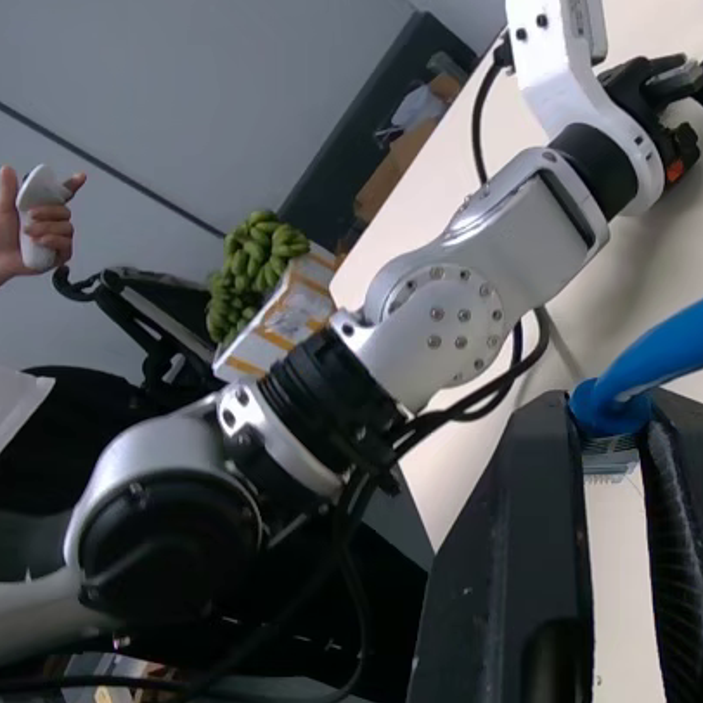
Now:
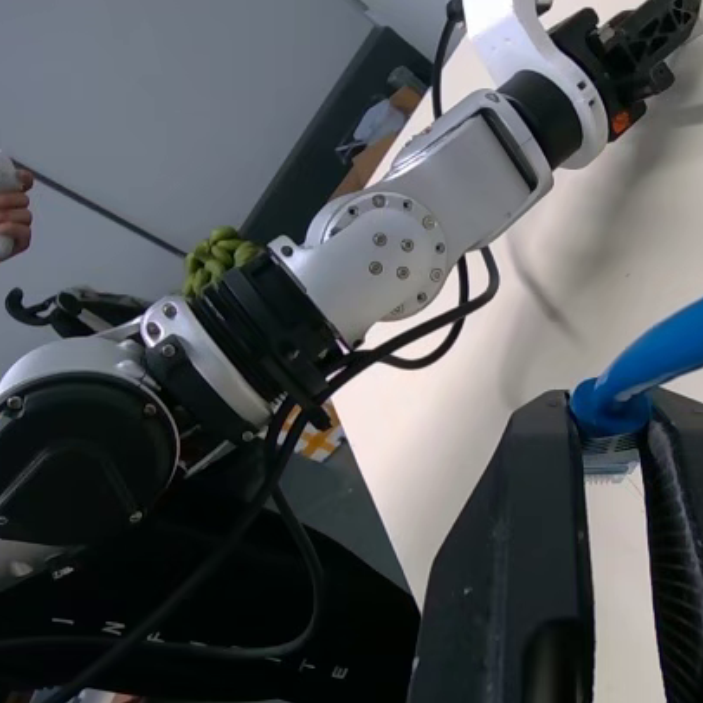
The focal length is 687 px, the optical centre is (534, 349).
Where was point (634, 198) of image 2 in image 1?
[686, 243]
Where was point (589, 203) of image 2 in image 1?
[639, 243]
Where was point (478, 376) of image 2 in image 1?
hidden
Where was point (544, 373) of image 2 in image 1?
hidden
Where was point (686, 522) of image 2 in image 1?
on the gripper
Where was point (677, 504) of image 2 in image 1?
on the gripper
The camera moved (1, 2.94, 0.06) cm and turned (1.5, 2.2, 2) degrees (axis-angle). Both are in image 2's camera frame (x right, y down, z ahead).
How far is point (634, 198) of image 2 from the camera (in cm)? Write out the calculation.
In image 1: (686, 243)
Lens distortion: small
With the camera's turn undone = (686, 243) rotated by (-1.5, -2.2, -2) degrees = (655, 257)
Shift in y = 257 - 198 = 59 px
Pixels from centre = 257 - 349 = -92 px
Depth = (focal length * move down - pixels from centre * move ahead) / shift = (687 * 2.94 - (-92) * 0.06) / 59 = (2019.78 - (-5.52)) / 59 = 2025.3 / 59 = 34.3 cm
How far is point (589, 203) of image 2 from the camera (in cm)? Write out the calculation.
In image 1: (639, 243)
Lens distortion: small
With the camera's turn undone = (639, 243) rotated by (-1.5, -2.2, -2) degrees = (608, 259)
Shift in y = 259 - 203 = 56 px
Pixels from centre = 259 - 349 = -90 px
Depth = (focal length * move down - pixels from centre * move ahead) / shift = (687 * 2.94 - (-90) * 0.06) / 56 = (2019.78 - (-5.4)) / 56 = 2025.18 / 56 = 36.2 cm
